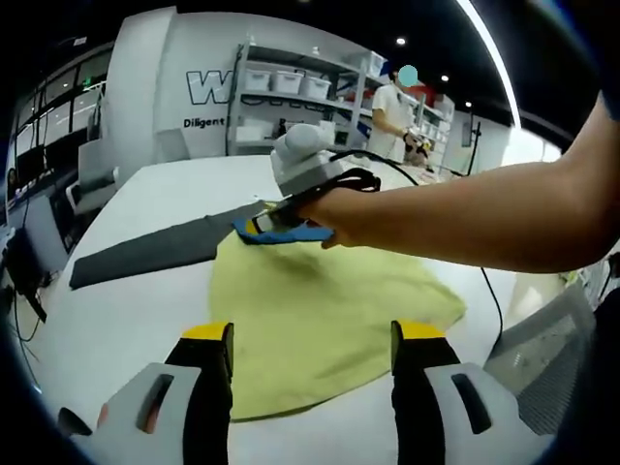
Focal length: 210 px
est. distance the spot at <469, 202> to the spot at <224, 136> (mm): 2694
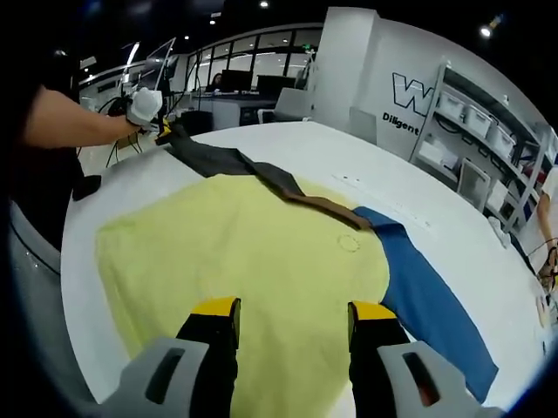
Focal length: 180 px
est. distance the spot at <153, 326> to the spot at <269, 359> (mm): 108
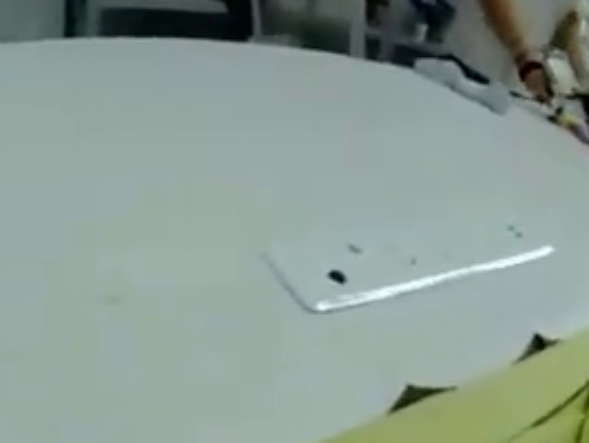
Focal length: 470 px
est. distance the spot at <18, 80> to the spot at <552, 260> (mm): 554
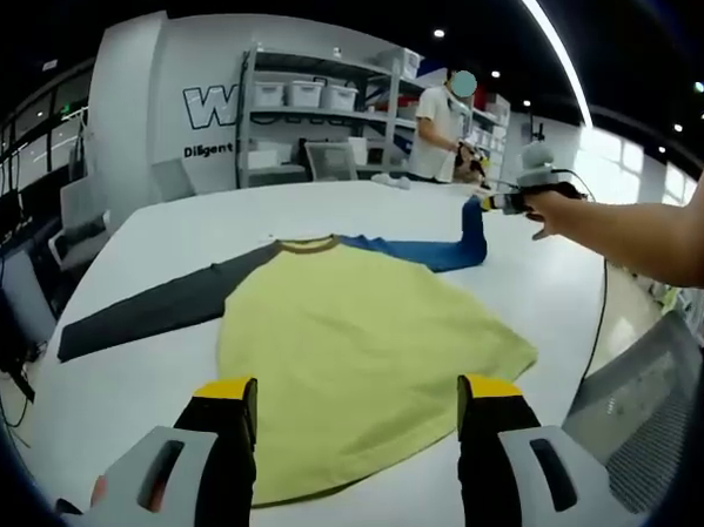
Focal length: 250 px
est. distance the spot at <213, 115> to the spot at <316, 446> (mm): 2744
